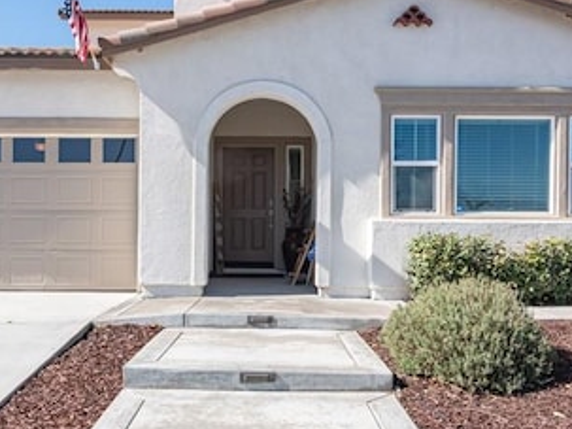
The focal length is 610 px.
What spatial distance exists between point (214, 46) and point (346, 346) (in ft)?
17.1

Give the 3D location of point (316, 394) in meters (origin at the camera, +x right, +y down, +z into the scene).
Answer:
(0.27, 1.68, 5.81)

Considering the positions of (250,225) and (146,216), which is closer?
(146,216)

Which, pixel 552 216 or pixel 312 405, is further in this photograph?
pixel 552 216

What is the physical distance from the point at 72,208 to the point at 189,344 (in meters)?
4.87

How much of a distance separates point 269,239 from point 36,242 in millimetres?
4442

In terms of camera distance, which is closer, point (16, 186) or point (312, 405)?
point (312, 405)

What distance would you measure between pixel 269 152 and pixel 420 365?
275 inches

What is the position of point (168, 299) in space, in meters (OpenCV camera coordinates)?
(-1.82, 1.31, 9.41)

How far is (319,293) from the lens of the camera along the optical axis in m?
9.78

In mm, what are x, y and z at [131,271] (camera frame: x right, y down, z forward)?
(-2766, 1001, 10779)

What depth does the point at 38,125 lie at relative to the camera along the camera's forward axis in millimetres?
10585

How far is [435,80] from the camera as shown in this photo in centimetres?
974

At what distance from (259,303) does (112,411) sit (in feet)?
13.2

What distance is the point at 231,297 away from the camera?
373 inches

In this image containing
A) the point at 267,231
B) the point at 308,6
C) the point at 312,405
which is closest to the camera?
the point at 312,405

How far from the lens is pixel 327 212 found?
31.8 feet

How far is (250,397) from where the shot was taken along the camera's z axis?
224 inches

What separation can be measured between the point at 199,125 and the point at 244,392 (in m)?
4.98

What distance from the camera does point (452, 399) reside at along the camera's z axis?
5.67 m

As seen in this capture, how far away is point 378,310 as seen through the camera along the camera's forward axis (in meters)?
8.75

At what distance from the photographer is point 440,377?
19.7 feet

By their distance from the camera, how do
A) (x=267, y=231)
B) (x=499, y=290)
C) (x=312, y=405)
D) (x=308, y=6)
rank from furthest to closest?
1. (x=267, y=231)
2. (x=308, y=6)
3. (x=499, y=290)
4. (x=312, y=405)
